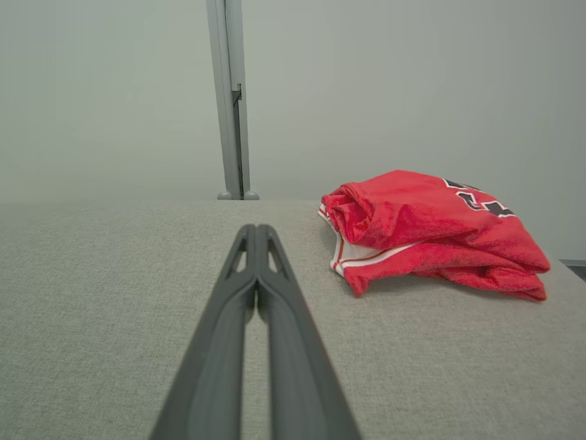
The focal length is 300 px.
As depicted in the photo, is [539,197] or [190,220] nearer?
[190,220]

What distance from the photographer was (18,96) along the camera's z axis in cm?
64.0

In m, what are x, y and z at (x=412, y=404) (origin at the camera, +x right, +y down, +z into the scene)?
(0.081, 0.125, 0.212)

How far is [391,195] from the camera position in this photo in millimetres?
342

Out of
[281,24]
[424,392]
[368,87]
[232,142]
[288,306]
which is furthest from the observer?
[232,142]

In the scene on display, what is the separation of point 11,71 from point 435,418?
98.0cm

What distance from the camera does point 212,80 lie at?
638 mm

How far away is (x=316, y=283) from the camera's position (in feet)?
0.989

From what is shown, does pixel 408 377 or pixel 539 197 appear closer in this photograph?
pixel 408 377

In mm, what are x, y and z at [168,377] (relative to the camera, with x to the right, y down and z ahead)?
(-91, 115, 211)

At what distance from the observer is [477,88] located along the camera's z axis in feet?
2.168

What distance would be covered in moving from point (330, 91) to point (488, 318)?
1.747ft

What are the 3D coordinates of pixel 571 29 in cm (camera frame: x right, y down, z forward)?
(54.3, -37.0, 60.4)

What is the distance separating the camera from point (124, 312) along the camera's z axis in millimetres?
256

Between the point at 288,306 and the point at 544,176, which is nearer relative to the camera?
the point at 288,306

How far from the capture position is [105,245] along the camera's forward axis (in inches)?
13.53

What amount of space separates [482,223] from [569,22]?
604mm

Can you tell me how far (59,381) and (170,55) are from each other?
63.1 cm

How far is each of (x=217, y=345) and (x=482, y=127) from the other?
808 millimetres

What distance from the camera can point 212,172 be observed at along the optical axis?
747 mm

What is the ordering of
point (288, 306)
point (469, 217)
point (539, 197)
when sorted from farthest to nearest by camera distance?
point (539, 197) → point (469, 217) → point (288, 306)

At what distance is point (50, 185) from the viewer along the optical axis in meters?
0.761

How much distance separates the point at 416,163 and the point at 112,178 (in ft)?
2.530
